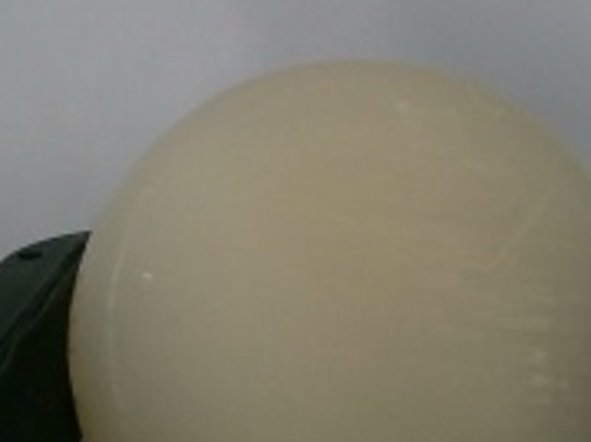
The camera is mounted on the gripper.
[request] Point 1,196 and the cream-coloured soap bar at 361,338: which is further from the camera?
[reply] point 1,196
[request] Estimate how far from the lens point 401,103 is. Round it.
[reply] 8cm
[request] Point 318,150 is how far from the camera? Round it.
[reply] 7cm
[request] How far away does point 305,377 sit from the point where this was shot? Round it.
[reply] 7cm
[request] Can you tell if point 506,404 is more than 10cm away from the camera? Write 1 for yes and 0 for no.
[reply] 0
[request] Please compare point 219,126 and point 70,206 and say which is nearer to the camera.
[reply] point 219,126
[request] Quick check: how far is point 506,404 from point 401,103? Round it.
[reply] 3cm
